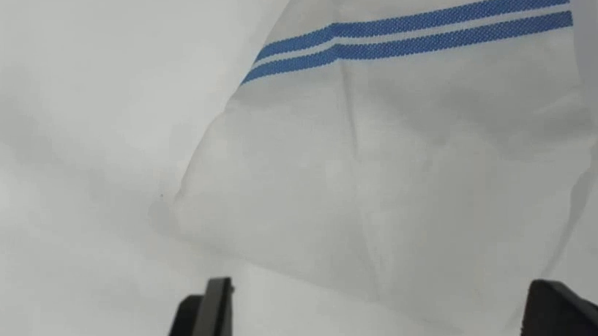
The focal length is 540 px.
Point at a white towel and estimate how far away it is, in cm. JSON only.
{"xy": [389, 162], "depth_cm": 33.2}
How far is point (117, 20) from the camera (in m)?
0.39
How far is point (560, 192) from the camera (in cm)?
31.6
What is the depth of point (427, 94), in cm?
32.3
